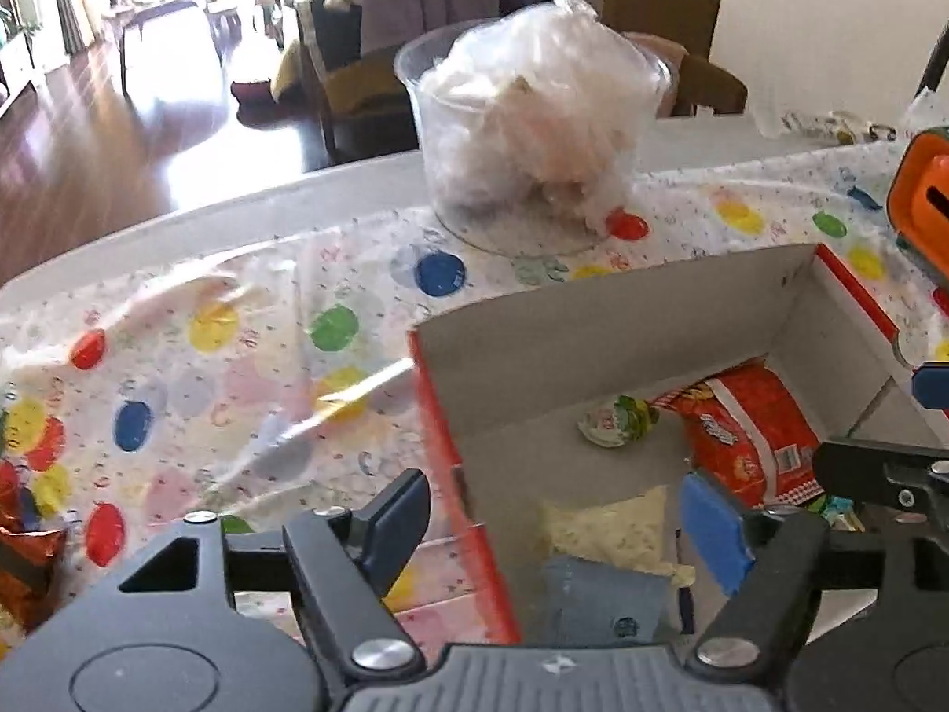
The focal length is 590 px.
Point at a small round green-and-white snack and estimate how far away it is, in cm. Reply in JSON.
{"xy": [615, 422], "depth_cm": 38.1}
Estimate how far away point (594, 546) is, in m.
0.278
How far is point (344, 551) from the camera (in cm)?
8.5
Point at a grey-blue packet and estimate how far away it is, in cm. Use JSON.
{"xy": [603, 603], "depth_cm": 26.5}
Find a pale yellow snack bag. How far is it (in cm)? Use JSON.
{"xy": [615, 528], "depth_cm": 28.5}
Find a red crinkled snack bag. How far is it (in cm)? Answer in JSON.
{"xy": [752, 438], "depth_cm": 33.0}
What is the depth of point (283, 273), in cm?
46.6
